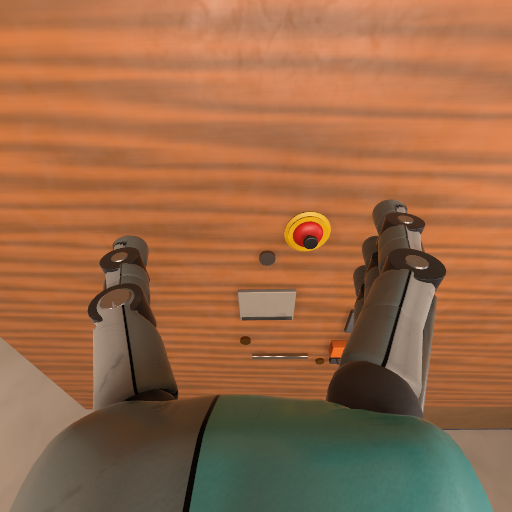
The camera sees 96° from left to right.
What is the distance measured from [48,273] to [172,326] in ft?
1.17

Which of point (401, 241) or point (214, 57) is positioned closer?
point (401, 241)

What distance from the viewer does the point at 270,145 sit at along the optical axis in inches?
16.41

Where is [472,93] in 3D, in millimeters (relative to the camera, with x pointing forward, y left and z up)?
(370, -346, 260)

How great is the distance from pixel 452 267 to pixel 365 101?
478mm

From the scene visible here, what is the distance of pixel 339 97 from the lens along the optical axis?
373 millimetres

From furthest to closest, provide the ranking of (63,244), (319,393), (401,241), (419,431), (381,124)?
(319,393), (63,244), (381,124), (401,241), (419,431)

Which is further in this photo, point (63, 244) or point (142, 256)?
point (63, 244)

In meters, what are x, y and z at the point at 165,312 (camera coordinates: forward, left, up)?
(0.699, 0.273, -0.171)

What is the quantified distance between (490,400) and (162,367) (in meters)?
1.65

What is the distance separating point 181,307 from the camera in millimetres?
685

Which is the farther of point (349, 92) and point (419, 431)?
point (349, 92)

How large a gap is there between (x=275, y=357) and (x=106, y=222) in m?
0.67

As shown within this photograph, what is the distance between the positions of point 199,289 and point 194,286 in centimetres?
1.7

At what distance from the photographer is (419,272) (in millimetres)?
63

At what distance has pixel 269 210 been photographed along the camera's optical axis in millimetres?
494

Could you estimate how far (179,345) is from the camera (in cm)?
80.7

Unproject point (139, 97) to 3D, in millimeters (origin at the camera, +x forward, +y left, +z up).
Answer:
(374, 188, 256)

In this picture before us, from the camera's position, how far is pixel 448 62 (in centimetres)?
34.7

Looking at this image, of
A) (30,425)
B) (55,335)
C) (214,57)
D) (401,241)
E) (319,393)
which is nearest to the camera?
(401,241)

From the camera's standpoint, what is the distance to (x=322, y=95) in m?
0.37

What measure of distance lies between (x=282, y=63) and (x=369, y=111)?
16.1 centimetres

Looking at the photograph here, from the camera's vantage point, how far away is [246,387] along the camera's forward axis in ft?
3.29
